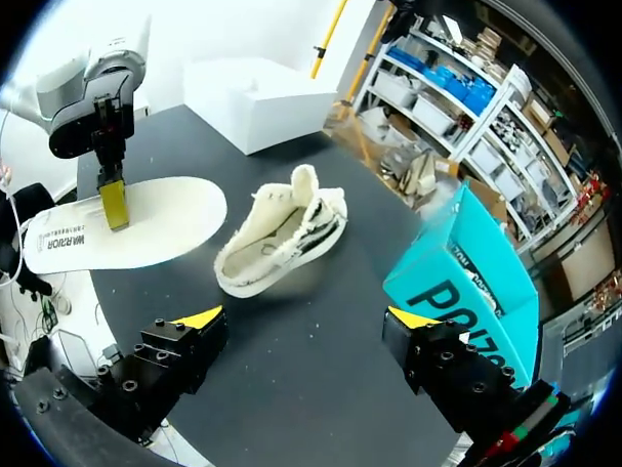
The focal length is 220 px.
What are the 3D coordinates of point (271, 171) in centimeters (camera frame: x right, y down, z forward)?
(-8.7, -13.6, 45.5)

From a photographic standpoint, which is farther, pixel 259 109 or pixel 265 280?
pixel 259 109

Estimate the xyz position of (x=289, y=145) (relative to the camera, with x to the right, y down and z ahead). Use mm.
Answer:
(-56, -229, 532)

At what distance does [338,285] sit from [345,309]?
0.044 meters

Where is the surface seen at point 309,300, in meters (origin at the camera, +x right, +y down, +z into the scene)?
(-0.001, 0.103, 0.323)

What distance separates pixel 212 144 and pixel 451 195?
2002 mm

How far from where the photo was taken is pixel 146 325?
21.8 centimetres

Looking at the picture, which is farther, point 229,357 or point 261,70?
point 261,70

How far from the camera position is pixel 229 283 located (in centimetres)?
26.8

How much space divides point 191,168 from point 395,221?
47.6 cm

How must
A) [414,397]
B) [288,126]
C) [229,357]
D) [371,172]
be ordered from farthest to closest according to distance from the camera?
[371,172] > [288,126] > [414,397] > [229,357]

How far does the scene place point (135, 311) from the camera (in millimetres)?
221

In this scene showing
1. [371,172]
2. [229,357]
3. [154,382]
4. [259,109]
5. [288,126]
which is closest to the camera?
[154,382]

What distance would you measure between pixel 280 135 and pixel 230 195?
0.729 feet

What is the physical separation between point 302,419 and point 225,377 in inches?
4.76

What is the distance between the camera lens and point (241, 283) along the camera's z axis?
26.8cm

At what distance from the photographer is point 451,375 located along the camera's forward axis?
4.9 cm

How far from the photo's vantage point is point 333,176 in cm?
51.0

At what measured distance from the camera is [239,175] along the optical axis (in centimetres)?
42.1

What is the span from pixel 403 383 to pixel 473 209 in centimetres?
42.1

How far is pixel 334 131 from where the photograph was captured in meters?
2.113

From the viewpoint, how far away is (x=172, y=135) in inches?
17.03

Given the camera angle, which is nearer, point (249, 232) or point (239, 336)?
point (239, 336)
